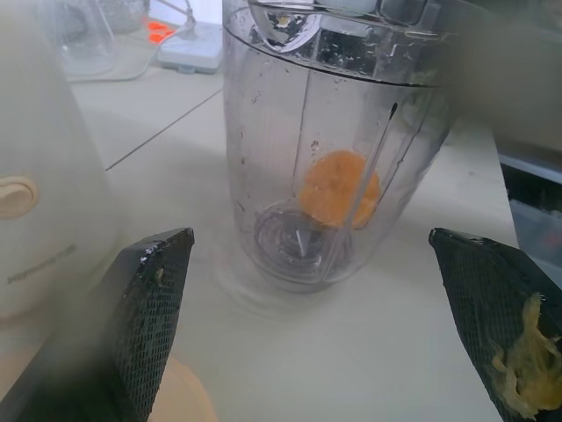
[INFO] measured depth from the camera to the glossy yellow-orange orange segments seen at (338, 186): 16 cm
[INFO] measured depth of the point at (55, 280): 21 cm
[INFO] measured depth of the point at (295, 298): 23 cm
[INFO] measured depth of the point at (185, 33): 56 cm
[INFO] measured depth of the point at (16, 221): 18 cm
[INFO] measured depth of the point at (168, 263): 8 cm
